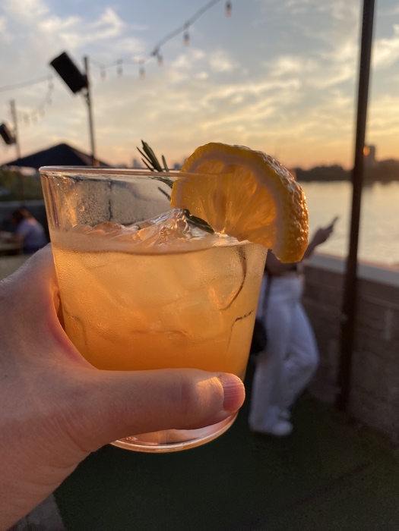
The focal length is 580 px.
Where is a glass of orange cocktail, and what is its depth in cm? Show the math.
Position in the image: (150, 283)
Edges: (70, 167), (234, 417)
Span in pixels = √((234 − 70)² + (417 − 167)²) = 299 px
Actual span ≈ 10.8 cm
Depth = focal length × actual span ÷ span in pixels = 580 × 10.8 ÷ 299 = 20.9 cm
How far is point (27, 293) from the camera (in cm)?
22.9
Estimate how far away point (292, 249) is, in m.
0.205
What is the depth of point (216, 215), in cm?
20.7
